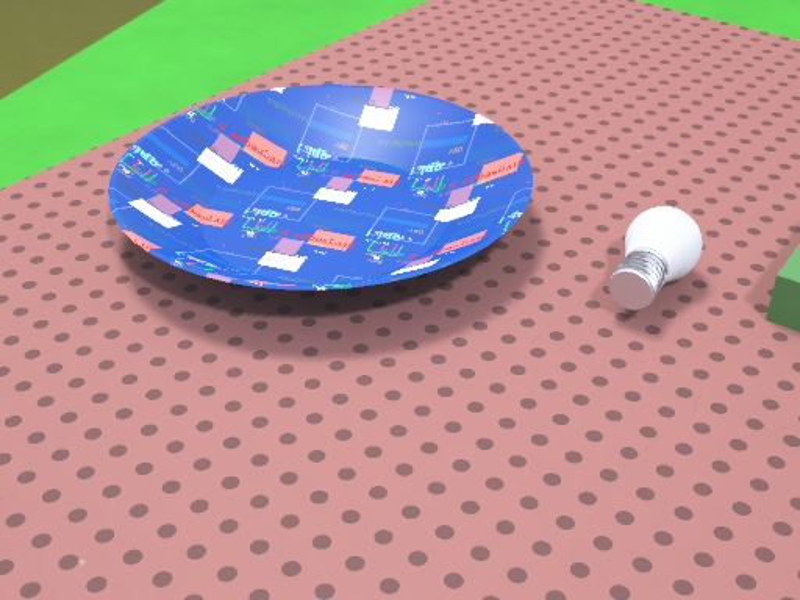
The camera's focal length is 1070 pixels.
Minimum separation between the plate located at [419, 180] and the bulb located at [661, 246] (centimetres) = 4 cm
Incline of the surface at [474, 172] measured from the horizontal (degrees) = 32 deg
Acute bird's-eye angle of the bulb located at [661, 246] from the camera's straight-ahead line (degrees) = 30 deg
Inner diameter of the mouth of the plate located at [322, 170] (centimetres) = 16 cm
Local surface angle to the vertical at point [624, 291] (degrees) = 0 deg
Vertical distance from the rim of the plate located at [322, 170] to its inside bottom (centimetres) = 2 cm
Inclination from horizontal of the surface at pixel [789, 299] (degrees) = 90 deg
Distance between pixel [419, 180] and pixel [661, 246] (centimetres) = 12 cm
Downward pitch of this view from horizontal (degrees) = 35 deg
